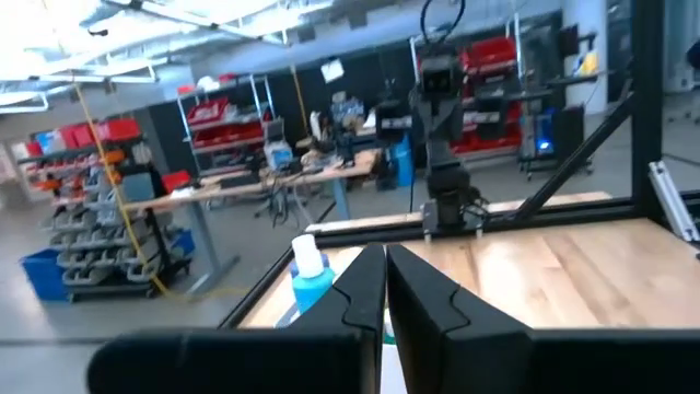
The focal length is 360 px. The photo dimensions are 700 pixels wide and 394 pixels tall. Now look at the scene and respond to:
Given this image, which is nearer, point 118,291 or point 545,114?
point 118,291

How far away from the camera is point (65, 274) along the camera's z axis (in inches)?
115.04

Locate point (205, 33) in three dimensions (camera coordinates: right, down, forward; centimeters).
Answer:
(-199.3, -224.7, 474.0)

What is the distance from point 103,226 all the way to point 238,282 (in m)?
1.124

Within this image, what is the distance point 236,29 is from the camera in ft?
15.448

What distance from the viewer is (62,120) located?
4.393m

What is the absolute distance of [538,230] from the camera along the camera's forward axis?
0.713 m

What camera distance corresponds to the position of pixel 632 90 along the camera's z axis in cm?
62.4

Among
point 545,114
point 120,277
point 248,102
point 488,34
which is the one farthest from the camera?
point 248,102

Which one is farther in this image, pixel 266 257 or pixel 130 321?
pixel 266 257

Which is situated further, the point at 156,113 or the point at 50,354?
the point at 156,113

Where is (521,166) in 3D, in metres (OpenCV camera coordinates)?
(1.985, -0.392, 4.164)

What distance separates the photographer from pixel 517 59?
3994 millimetres

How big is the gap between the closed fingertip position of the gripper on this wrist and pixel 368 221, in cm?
84.0

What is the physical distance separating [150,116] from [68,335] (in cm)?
339.6

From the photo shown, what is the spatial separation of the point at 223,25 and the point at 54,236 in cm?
318.2

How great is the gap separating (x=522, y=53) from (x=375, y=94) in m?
1.801

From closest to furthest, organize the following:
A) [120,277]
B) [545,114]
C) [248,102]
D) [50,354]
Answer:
1. [50,354]
2. [120,277]
3. [545,114]
4. [248,102]

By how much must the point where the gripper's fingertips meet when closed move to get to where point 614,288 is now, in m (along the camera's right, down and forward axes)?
(0.354, 0.104, 0.380)

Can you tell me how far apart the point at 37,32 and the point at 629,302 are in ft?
18.427

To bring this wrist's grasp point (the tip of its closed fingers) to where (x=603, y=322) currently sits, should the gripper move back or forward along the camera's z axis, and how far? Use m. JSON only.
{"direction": "forward", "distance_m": 0.322}

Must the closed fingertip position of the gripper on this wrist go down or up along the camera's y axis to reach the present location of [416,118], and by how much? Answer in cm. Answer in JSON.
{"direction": "up", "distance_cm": 13.8}

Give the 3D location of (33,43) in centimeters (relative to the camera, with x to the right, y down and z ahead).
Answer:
(-359.7, -176.5, 395.5)

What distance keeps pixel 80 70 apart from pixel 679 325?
603.0 centimetres

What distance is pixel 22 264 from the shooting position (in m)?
3.029

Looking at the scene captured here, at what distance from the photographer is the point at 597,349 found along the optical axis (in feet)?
0.114

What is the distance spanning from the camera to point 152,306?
2.613 m
